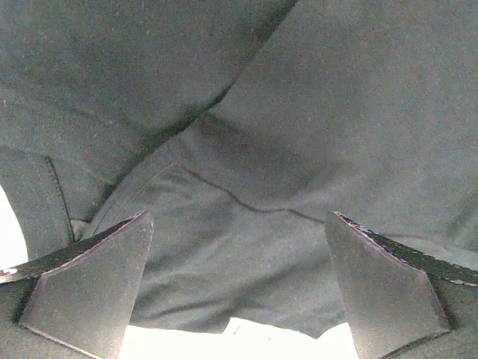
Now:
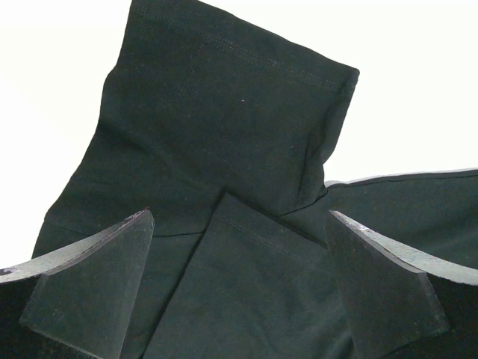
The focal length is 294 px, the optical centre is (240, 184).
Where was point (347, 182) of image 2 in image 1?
out of view
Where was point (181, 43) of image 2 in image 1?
out of view
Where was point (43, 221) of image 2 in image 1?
out of view
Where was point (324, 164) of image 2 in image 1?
out of view
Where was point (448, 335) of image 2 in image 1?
on the gripper
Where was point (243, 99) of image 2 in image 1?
out of view
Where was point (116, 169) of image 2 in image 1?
out of view
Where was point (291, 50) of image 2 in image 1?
out of view
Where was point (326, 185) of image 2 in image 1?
out of view
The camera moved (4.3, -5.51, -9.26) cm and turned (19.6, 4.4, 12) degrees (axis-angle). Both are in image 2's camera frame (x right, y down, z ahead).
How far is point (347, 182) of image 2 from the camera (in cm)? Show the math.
Same point in image 1: out of view, so can't triangulate
Depth by eye ≈ 26.1 cm
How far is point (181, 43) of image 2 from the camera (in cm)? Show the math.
Same point in image 1: out of view, so can't triangulate
Depth by eye ≈ 21.3 cm
